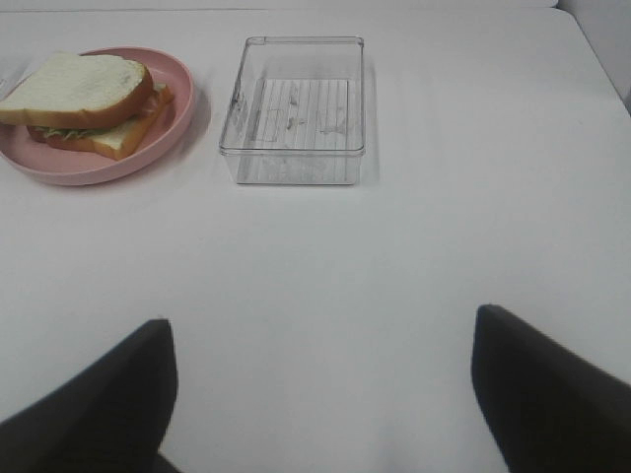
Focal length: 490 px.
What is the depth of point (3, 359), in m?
0.37
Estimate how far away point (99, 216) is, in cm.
45.9
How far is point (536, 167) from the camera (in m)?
0.48
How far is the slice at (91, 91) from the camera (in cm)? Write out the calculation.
True span ≈ 12.6 cm
Opposite edges: (18, 87), (148, 95)
Span in pixels = √((148 − 18)² + (95 − 87)²) = 130 px
Distance = focal length × true span / span in pixels = 490 × 12.6 / 130 = 47.5 cm
